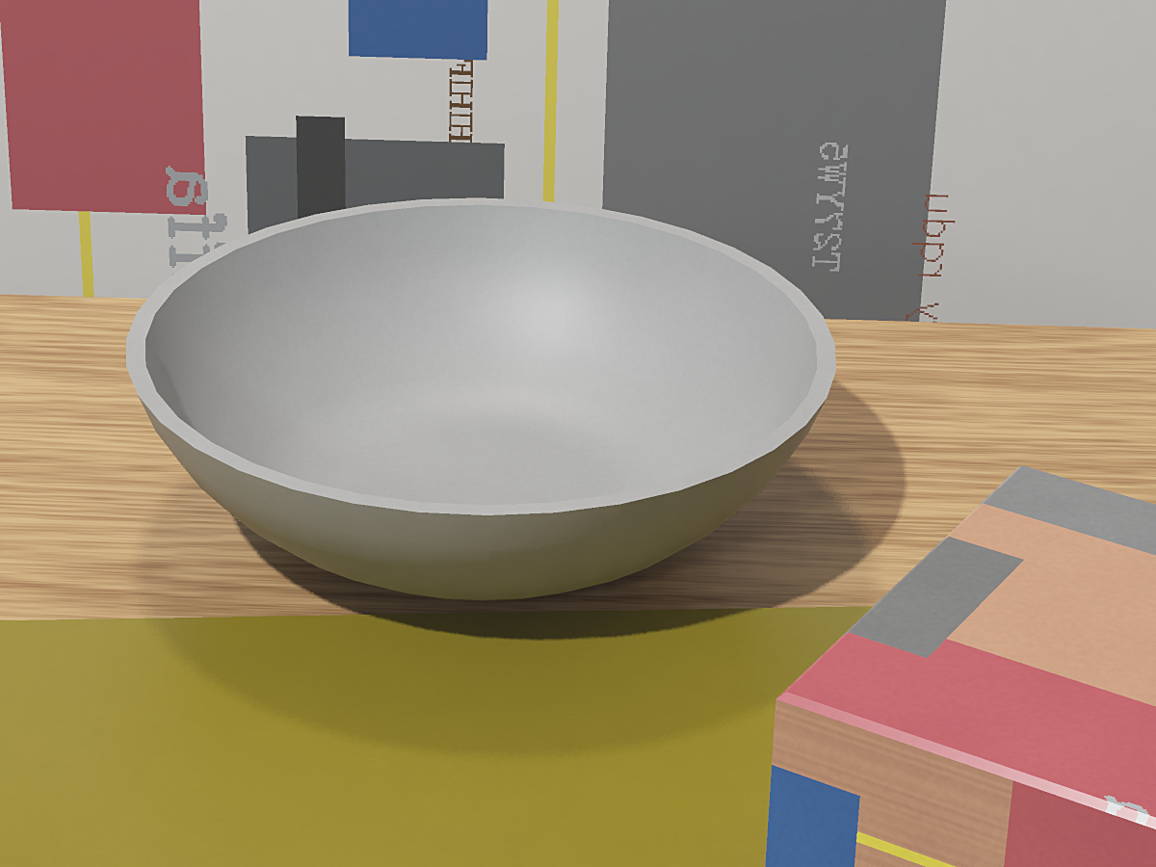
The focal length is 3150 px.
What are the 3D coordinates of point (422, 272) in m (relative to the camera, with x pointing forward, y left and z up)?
(0.547, 0.027, 0.028)

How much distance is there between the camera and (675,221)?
0.856m

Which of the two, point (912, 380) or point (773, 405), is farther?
point (912, 380)

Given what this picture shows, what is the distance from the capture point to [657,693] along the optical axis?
47.0 cm

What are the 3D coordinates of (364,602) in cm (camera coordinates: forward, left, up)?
(49.3, 3.3, -2.6)

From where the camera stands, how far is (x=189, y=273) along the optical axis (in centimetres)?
52.0

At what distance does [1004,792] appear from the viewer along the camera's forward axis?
326 millimetres

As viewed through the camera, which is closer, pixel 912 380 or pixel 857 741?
pixel 857 741

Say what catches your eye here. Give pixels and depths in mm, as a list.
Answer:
- bowl (480, 389): 543 mm

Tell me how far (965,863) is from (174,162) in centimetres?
55.1

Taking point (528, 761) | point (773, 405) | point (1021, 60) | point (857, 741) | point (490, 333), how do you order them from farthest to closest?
point (1021, 60) > point (490, 333) > point (773, 405) > point (528, 761) > point (857, 741)

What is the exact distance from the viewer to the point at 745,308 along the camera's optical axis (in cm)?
52.8

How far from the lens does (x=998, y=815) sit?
32.8 centimetres

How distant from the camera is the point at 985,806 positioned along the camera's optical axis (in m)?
0.328

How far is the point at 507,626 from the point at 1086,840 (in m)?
0.175

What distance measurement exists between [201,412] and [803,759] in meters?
0.194

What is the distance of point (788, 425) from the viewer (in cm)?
47.8
